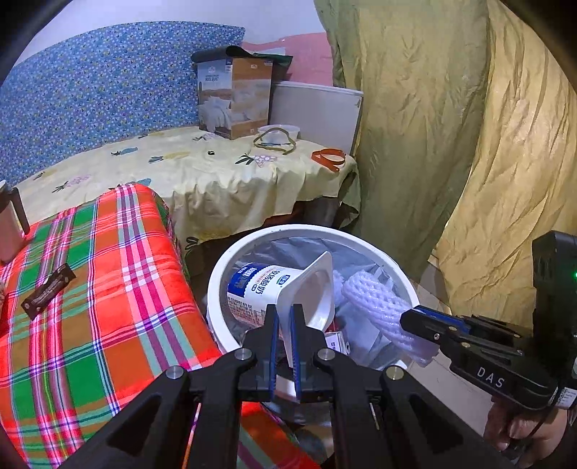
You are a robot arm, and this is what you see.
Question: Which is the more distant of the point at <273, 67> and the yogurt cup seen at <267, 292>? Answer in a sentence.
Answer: I think the point at <273, 67>.

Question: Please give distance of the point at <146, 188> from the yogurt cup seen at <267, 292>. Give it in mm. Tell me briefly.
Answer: ~416 millimetres

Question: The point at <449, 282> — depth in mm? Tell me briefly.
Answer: 817 millimetres or so.

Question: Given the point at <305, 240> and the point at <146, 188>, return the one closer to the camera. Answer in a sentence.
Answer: The point at <305, 240> is in front.

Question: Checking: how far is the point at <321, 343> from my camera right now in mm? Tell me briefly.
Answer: Depth: 87 millimetres.

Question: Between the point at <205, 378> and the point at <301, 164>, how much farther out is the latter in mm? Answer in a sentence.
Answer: Depth difference is 741 millimetres.

